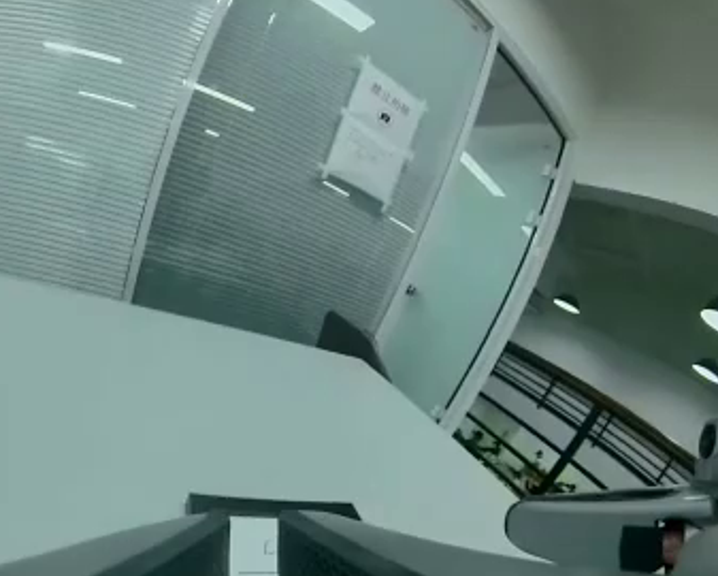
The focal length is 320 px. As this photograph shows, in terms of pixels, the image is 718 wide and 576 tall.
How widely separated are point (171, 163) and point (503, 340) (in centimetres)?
221.4

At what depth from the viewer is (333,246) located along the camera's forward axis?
4.471ft

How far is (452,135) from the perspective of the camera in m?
1.572

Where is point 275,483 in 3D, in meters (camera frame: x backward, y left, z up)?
(-0.253, 0.068, -0.178)

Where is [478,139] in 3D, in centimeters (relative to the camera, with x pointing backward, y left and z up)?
(-177.1, -65.5, 78.9)

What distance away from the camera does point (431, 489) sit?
373 mm

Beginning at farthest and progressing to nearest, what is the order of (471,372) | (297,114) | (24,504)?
(471,372) > (297,114) > (24,504)

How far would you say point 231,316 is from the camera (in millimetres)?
1177

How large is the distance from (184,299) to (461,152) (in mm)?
1420

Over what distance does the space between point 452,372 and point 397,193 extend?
1.325 metres

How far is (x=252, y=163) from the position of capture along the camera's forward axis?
108.7cm

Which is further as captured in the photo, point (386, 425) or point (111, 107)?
point (111, 107)

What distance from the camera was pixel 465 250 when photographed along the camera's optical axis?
1987mm

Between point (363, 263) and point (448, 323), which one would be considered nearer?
point (363, 263)

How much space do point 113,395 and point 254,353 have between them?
301 millimetres

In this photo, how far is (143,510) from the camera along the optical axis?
151 millimetres

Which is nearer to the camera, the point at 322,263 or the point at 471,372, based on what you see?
the point at 322,263

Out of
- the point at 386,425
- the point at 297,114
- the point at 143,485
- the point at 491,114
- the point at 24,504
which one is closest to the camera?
the point at 24,504

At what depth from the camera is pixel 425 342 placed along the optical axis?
229.8cm

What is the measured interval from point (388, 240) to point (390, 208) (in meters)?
0.139

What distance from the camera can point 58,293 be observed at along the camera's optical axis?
0.392 metres

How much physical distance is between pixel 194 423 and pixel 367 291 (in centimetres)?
127.5

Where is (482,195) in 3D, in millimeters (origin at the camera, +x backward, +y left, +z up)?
(-1913, -705, 528)
